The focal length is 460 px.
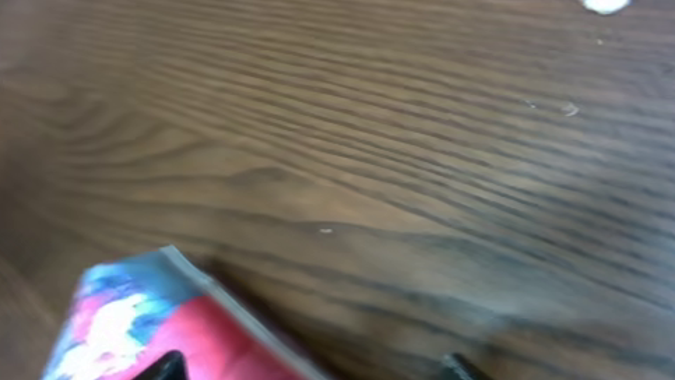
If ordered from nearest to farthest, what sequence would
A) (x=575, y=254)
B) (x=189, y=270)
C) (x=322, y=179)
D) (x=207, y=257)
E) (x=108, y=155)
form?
(x=575, y=254)
(x=189, y=270)
(x=322, y=179)
(x=207, y=257)
(x=108, y=155)

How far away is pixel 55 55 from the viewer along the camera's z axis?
0.305 metres

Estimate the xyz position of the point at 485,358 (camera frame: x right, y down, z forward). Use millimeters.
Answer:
(46, 53, 142)

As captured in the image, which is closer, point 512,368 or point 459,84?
point 512,368

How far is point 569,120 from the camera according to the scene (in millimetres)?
146

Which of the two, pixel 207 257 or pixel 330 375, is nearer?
pixel 330 375

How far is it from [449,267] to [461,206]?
21 mm

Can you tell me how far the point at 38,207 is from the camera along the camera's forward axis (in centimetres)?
27.8

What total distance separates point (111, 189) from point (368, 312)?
0.167m

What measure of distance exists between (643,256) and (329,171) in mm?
106

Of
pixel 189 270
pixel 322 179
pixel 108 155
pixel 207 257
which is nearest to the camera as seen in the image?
pixel 189 270

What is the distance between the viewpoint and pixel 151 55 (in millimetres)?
253

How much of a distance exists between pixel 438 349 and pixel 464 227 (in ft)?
0.136

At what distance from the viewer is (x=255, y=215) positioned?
0.195 meters

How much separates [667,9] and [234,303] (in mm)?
161

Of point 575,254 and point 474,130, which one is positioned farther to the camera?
point 474,130

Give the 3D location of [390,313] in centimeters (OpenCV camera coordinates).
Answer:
(1.8, 4.3, 15.8)

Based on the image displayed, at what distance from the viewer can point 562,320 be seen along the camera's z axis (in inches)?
5.29

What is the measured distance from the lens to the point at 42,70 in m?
0.309

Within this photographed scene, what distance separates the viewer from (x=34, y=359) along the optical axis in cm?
24.9

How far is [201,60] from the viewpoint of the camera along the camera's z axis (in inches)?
9.12

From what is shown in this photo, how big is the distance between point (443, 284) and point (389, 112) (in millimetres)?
67

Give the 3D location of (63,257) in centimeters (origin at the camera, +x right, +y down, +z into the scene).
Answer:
(-16.2, 4.0, 25.5)
